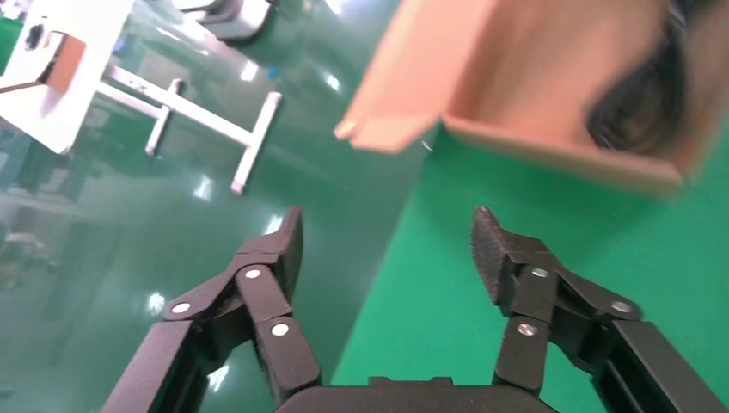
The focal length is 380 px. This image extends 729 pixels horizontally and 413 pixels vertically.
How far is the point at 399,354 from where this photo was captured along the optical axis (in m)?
0.369

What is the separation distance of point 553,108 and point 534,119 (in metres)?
0.017

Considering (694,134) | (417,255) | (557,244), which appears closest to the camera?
(694,134)

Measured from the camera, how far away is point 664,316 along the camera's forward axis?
25.9 cm

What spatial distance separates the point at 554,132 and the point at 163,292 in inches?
61.31

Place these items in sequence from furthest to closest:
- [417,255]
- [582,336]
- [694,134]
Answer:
1. [417,255]
2. [694,134]
3. [582,336]

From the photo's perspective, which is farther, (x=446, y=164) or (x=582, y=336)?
(x=446, y=164)

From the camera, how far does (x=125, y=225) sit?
1665 mm

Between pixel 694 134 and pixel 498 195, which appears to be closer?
pixel 694 134

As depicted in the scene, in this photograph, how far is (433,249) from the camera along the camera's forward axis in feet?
1.221

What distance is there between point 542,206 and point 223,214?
1353 mm

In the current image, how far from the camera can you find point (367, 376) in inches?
15.10

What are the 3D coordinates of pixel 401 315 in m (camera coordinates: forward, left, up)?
(0.377, -0.037, -0.105)

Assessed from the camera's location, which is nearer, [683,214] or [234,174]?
[683,214]

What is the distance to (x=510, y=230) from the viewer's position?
1.093ft

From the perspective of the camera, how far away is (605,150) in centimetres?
26.5

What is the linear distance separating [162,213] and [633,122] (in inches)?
67.17

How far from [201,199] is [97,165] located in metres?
0.774

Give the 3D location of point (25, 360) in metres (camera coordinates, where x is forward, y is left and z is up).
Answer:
(1.689, 1.546, -0.677)

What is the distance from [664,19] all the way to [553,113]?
0.101 meters

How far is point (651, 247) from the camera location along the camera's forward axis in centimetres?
27.2

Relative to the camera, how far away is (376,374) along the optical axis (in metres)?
0.385

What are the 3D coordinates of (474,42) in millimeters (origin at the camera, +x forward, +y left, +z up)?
(342, -101, 155)
